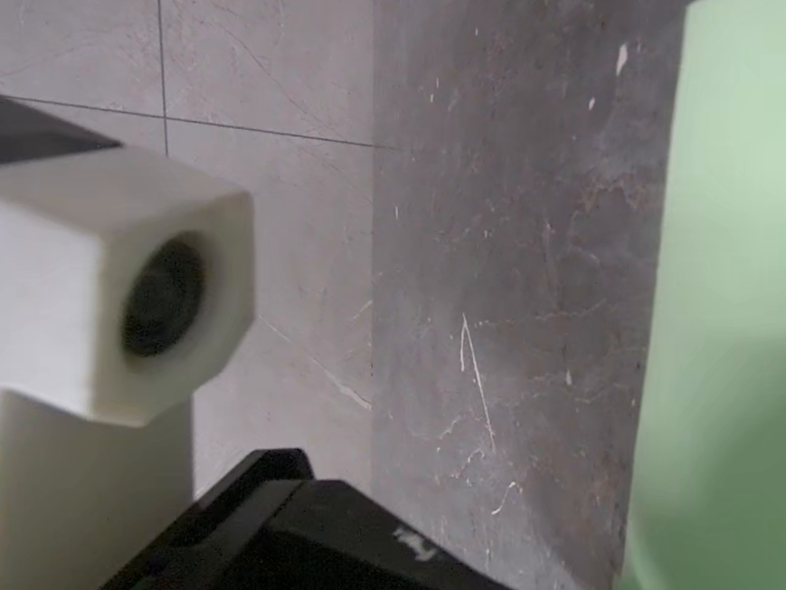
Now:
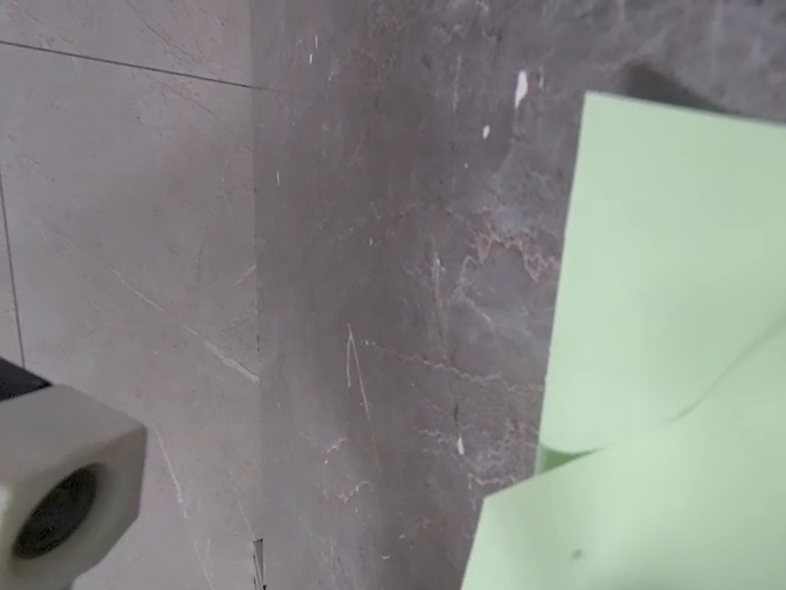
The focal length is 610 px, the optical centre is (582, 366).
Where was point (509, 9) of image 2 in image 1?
[611, 0]
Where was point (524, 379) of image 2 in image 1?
[626, 295]
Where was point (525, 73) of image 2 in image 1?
[624, 45]
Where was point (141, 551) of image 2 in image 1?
hidden
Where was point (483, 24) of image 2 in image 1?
[589, 19]
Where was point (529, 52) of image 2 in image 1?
[628, 28]
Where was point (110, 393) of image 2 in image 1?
[246, 416]
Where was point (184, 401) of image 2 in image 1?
[306, 425]
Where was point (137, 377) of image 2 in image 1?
[268, 403]
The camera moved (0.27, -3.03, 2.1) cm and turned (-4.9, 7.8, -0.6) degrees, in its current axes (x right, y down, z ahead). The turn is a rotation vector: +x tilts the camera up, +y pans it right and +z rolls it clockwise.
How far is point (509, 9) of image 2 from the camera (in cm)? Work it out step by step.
In image 1: (611, 0)
Lens distortion: small, but non-square pixels can throw off triangulation
Depth by eye ≈ 11.7 cm
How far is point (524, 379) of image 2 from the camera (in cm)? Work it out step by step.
In image 1: (626, 295)
Lens distortion: small
Corrected for the turn = (626, 295) rotated by (4.9, -7.8, 0.6) degrees = (544, 241)
Shift in y = 241 − 379 = -138 px
Pixels from centre = 241 − 366 = -125 px
Depth = (focal length × move down − pixels from centre × move ahead) / shift = (610 × (-3.03) − (-125) × 2.1) / (-138) = (-1848.3 − (-262.5)) / (-138) = -1585.8 / (-138) = 11.5 cm
